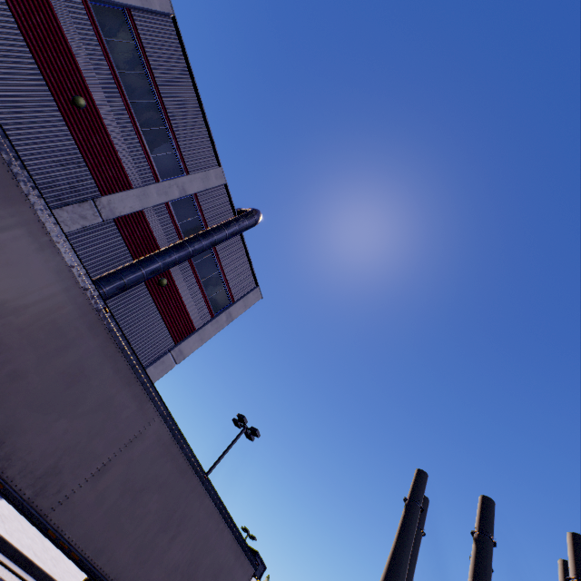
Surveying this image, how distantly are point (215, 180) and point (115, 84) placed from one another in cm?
595

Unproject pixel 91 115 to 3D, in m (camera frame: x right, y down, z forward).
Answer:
(-8.23, -7.22, 12.00)

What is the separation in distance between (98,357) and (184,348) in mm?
10507

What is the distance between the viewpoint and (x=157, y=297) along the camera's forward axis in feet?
48.8

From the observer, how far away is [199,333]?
16828 millimetres

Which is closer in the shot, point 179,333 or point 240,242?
point 179,333

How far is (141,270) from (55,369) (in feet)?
24.5

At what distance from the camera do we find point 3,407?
486cm

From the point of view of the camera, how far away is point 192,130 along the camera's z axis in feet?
51.6

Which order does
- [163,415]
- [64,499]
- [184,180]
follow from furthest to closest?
[184,180], [163,415], [64,499]

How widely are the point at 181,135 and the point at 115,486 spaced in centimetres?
1539

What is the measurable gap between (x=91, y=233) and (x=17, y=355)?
8.95 meters

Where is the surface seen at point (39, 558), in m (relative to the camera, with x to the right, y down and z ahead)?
(-7.19, 7.68, 8.32)

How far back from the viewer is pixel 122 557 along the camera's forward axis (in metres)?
6.50

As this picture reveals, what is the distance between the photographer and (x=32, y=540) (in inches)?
352

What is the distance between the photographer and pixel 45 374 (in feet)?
17.4

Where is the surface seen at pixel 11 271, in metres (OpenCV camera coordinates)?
(-4.68, -0.31, 4.88)

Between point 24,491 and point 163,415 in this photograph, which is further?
point 163,415

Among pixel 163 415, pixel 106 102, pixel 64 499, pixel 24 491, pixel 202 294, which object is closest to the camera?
pixel 24 491

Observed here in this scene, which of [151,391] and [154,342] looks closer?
[151,391]

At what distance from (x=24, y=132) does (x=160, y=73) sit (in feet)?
22.7

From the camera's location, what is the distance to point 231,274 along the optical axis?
18766 millimetres

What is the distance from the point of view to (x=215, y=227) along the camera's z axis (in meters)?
15.5
